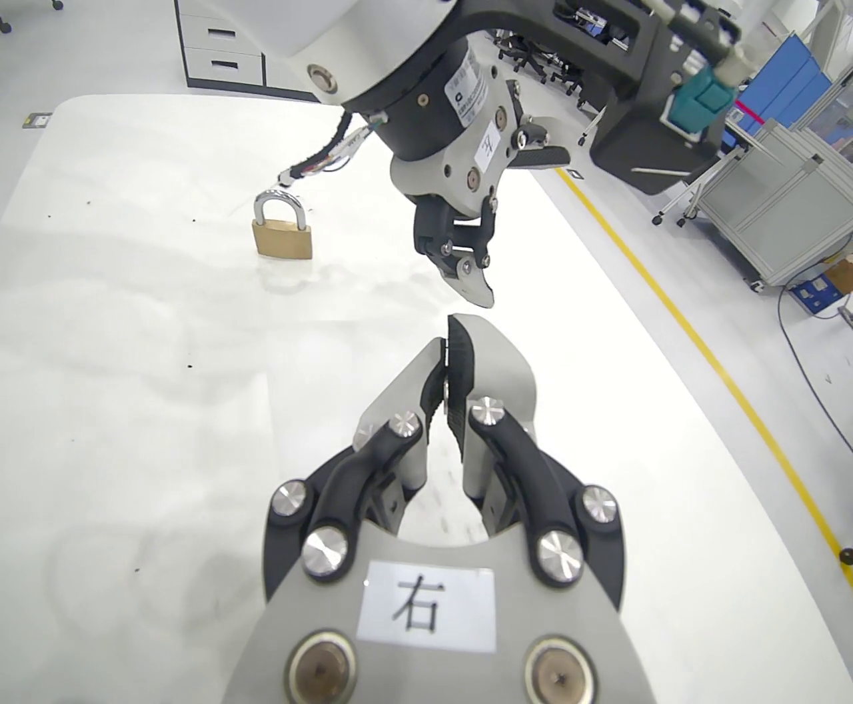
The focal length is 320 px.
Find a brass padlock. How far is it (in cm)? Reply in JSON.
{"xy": [276, 238], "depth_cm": 26.2}
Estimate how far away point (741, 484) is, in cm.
27.9
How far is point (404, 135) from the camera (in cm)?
14.9
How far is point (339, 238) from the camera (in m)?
0.308
